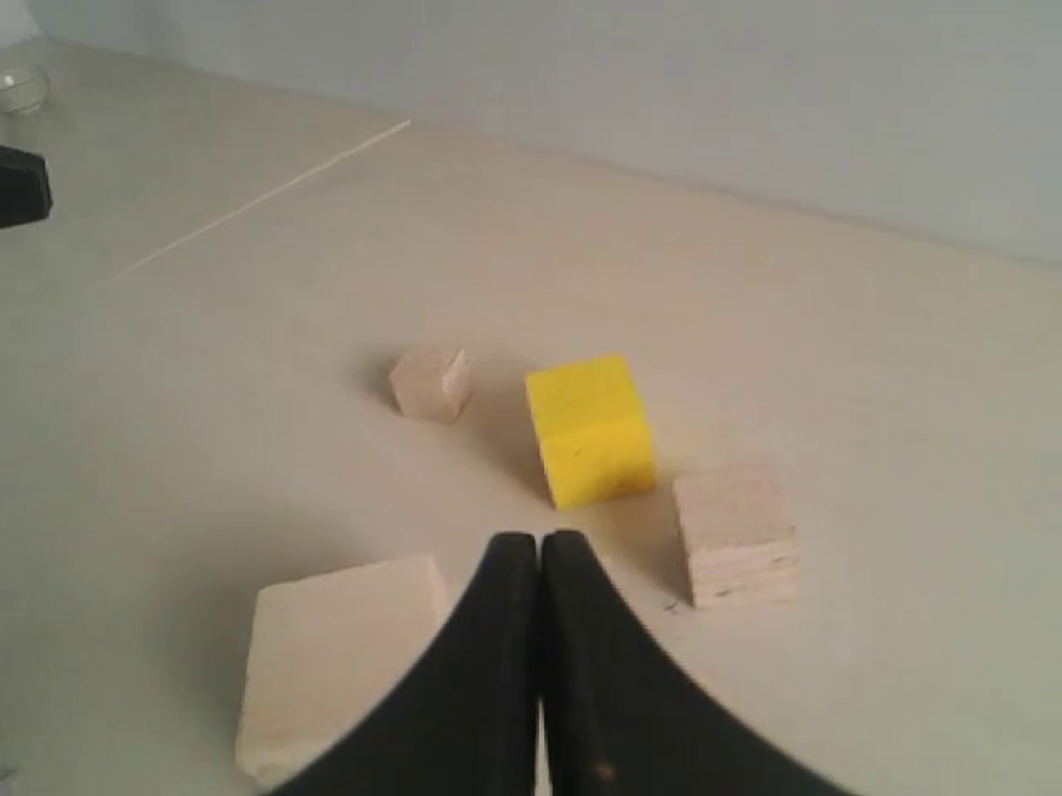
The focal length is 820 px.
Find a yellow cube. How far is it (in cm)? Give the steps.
Location: (591, 427)
Endpoints: (578, 364), (608, 498)
Apparent size = √((608 - 578)² + (498 - 364)²) = 137 px
True size ≈ 8.1 cm
Depth = focal length × true size / apparent size = 820 × 8.1 / 137 = 48.5 cm
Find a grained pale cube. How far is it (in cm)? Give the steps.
Location: (739, 534)
Endpoints: (726, 466), (750, 602)
Apparent size = √((750 - 726)² + (602 - 466)²) = 138 px
True size ≈ 6.8 cm
Depth = focal length × true size / apparent size = 820 × 6.8 / 138 = 40.4 cm
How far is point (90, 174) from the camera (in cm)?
109.2
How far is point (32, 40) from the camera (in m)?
1.814
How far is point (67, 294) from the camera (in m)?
0.832
